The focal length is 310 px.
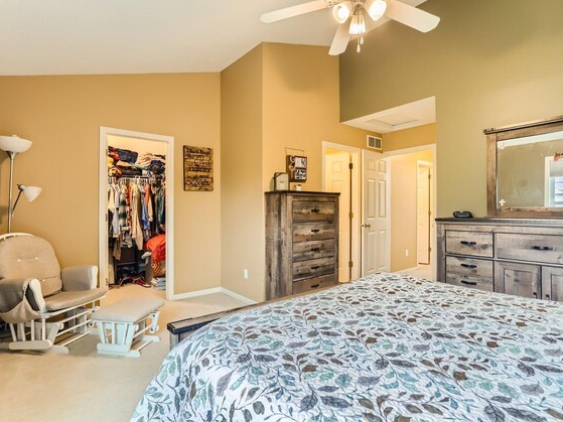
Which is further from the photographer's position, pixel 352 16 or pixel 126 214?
pixel 126 214

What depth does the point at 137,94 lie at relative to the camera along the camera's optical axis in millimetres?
3885

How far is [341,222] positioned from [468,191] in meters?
2.04

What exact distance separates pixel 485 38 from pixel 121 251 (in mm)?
5405

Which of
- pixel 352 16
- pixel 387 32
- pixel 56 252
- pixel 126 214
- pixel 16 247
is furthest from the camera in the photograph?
pixel 126 214

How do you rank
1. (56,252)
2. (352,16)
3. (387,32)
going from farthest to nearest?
(387,32), (56,252), (352,16)

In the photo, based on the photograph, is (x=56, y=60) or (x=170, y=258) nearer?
(x=56, y=60)

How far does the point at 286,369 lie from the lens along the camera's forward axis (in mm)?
885

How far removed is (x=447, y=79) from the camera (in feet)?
11.2

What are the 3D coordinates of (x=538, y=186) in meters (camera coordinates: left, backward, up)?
(-2.30, -2.79, 0.22)

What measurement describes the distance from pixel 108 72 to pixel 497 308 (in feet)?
13.8

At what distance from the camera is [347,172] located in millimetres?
4956

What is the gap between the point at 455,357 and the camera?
36.7 inches

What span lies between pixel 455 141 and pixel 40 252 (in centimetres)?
430

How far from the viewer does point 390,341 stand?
104cm

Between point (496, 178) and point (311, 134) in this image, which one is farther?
point (311, 134)

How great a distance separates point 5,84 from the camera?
3.07 m

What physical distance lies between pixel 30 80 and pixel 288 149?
280 centimetres

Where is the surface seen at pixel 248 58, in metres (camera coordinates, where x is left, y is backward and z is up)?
(0.42, -3.99, 1.93)

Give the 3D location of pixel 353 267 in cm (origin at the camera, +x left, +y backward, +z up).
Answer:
(-113, -492, -89)

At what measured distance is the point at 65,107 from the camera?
134 inches

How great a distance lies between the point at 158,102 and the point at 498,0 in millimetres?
3862

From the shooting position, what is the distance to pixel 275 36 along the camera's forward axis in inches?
146
